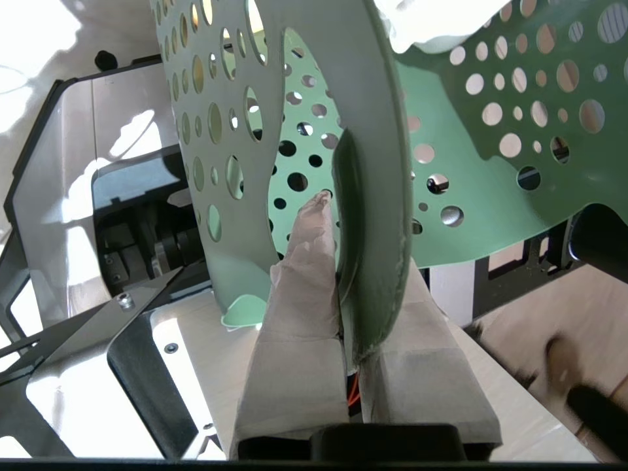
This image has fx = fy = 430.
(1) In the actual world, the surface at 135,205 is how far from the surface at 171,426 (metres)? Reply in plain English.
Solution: Straight-line distance, the surface at 135,205 to the surface at 171,426: 0.264 m.
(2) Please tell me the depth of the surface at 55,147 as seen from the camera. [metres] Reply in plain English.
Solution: The range from the camera to the surface at 55,147 is 0.456 m.
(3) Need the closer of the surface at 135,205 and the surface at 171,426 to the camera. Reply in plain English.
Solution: When the surface at 135,205 and the surface at 171,426 are compared by distance to the camera, the closer is the surface at 171,426.
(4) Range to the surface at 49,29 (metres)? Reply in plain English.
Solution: The estimated depth of the surface at 49,29 from the camera is 0.489 m.
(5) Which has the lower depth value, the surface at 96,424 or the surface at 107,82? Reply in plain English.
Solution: Of the surface at 96,424 and the surface at 107,82, the camera is closer to the surface at 96,424.
